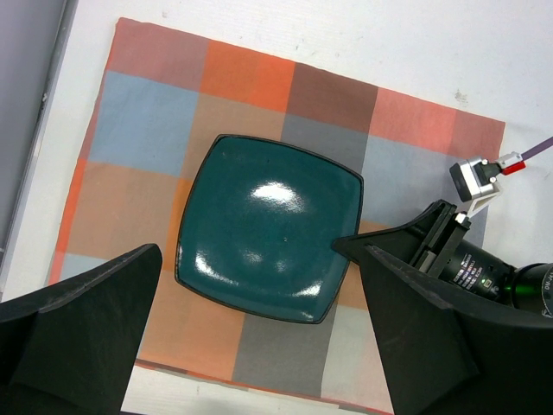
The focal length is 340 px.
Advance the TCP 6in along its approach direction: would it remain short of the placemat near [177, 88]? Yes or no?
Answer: Yes.
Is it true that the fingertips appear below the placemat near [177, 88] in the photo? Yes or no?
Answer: Yes.
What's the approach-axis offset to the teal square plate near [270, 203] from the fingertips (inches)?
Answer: 6.4in.
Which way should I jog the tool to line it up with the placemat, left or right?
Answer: Left.
